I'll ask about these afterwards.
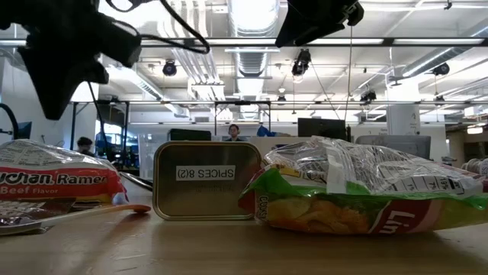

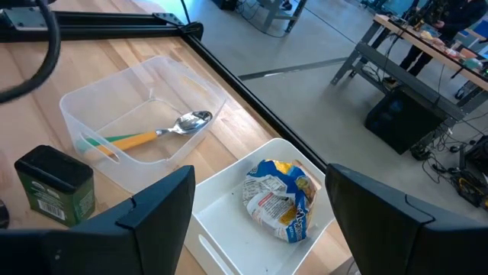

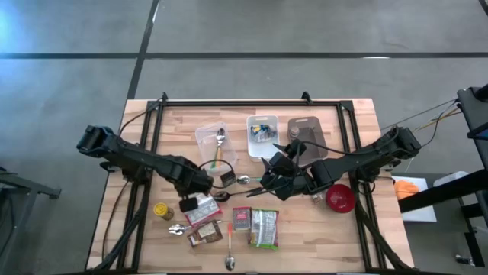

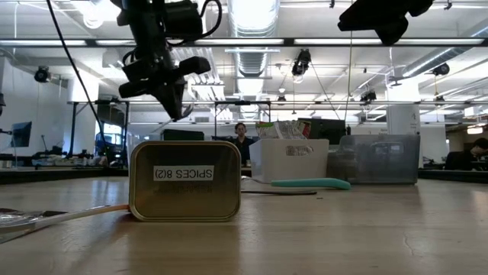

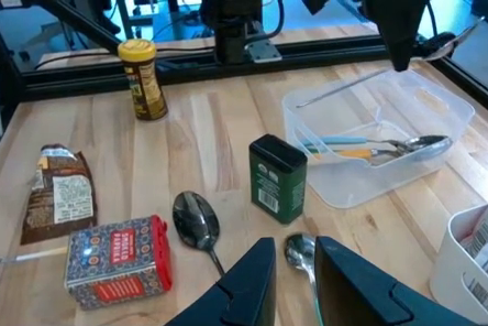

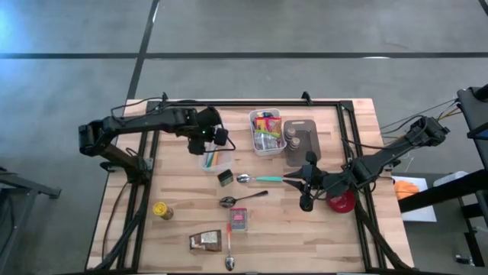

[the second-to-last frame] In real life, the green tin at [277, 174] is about 9 centimeters long.
